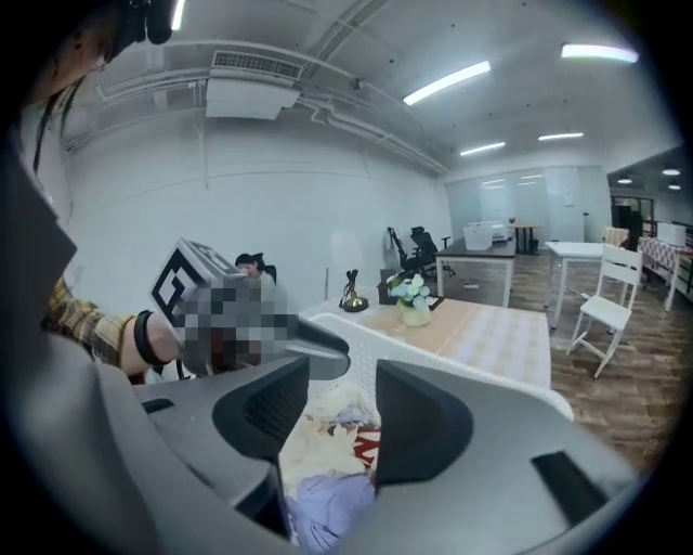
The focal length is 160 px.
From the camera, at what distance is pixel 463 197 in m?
4.341

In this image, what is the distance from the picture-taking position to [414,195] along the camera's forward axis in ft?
12.166

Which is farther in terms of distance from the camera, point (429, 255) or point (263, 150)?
point (429, 255)

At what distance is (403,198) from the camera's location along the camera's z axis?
340.4cm

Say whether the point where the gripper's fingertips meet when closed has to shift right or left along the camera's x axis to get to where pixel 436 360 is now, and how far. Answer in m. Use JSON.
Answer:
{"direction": "right", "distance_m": 0.104}

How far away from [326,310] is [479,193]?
5.890 meters

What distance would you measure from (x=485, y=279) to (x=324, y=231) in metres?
2.916

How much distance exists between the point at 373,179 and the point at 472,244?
2.163m

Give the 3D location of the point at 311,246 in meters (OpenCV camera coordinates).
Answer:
(-0.469, -0.390, 2.134)

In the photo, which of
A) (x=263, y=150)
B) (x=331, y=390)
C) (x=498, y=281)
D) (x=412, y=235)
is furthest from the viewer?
(x=412, y=235)

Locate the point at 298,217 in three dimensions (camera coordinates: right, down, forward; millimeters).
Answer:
(-619, -752, 1990)

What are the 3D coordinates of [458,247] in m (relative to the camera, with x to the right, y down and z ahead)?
(1.306, -0.327, 1.671)

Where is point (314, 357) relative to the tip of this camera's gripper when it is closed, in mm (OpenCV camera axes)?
(-18, 11, 13)

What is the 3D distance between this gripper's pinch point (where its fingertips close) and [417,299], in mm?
436

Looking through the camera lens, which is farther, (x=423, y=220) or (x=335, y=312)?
(x=423, y=220)

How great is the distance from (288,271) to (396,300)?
5.108ft

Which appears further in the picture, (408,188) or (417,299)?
(408,188)

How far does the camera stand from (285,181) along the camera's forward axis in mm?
1845

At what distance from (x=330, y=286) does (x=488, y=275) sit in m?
2.911

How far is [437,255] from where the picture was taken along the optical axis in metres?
1.632

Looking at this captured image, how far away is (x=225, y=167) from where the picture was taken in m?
1.387

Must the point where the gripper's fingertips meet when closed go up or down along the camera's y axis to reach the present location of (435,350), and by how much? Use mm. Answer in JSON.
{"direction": "down", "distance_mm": 160}

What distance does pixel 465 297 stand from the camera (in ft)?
6.791

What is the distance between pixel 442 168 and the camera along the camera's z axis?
13.053ft

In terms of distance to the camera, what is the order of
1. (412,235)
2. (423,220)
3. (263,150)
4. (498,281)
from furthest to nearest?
(423,220)
(412,235)
(498,281)
(263,150)

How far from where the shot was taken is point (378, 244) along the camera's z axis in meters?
2.951

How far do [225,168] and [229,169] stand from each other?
40mm
